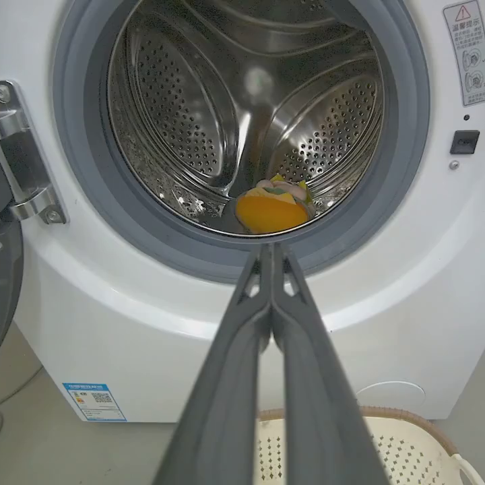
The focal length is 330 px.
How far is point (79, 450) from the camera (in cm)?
53.3
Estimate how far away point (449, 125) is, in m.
0.293
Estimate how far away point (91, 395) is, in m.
0.499
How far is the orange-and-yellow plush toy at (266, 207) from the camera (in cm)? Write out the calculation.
Actual size ≈ 14.4 cm
Opposite edges: (238, 218), (309, 192)
Apparent size = sqrt((309 - 238)^2 + (218 - 192)^2) = 76 px
Depth = focal length * actual size / apparent size = 330 * 14.4 / 76 = 62.5 cm
